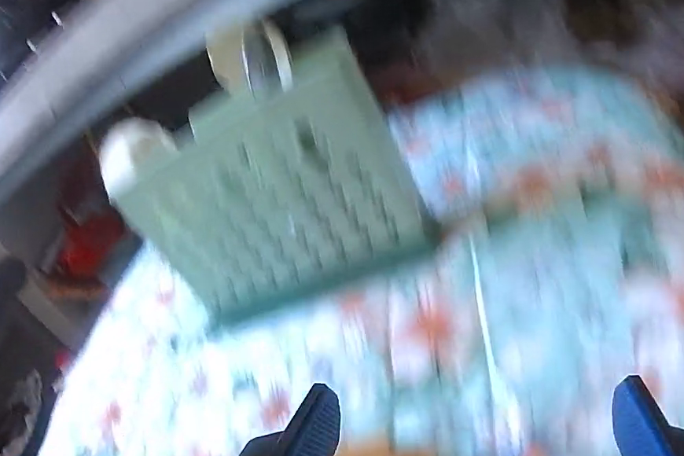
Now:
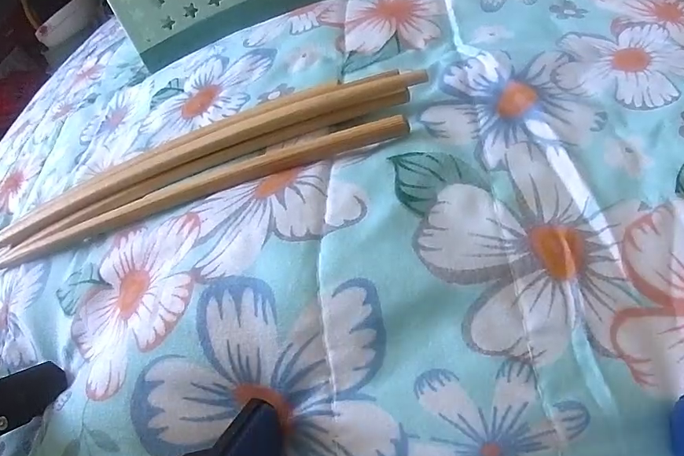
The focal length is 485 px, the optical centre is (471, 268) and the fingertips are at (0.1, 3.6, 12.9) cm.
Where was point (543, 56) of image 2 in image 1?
[563, 401]
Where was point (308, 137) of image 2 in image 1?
out of view
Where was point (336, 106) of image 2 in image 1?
out of view
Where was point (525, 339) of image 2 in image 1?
out of view
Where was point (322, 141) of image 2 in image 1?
out of view
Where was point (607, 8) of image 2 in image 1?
[630, 305]
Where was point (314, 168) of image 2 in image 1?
out of view
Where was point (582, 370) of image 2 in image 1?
out of view
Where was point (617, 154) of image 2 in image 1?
out of view
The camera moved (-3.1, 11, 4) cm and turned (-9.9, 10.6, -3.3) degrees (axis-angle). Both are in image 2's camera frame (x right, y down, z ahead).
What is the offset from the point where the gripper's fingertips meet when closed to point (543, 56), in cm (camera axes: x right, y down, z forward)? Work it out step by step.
In image 1: (563, 401)
Lens distortion: too large to triangulate
Depth by eye ≈ 18.4 cm
Right of the camera ≈ 3.0 cm
Down from the camera ≈ -8.7 cm
Offset = (right, down, depth) − fingertips = (3.0, -8.7, 18.4) − (0.1, 3.6, 12.9) = (2.9, -12.3, 5.5) cm
Between the fingers? no
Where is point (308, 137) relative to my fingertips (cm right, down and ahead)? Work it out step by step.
In image 1: out of view, so can't triangulate
Depth by eye ≈ 16.5 cm
Right of the camera ≈ -6.0 cm
Down from the camera ≈ -4.8 cm
Offset = (right, down, depth) − fingertips = (-6.0, -4.8, 16.5) − (0.1, 3.6, 12.9) = (-6.1, -8.4, 3.6) cm
Between the fingers? no
